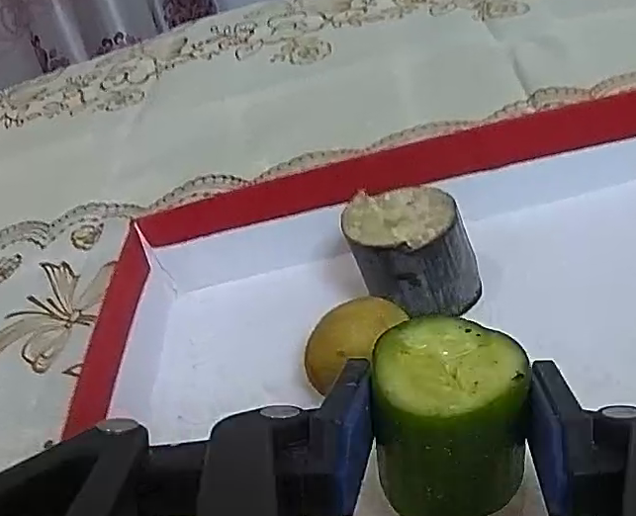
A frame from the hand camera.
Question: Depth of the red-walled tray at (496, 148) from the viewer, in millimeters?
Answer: Around 248 millimeters.

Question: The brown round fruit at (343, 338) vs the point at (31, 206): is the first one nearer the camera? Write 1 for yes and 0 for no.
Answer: 1

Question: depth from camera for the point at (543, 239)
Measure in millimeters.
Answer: Roughly 239 millimeters.

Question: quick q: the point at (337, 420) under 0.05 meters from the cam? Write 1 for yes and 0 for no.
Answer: 0

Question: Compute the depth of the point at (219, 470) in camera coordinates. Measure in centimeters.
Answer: Its depth is about 8.8 centimeters.

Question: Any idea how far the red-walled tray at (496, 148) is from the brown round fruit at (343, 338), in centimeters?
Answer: The distance is about 9.7 centimeters.

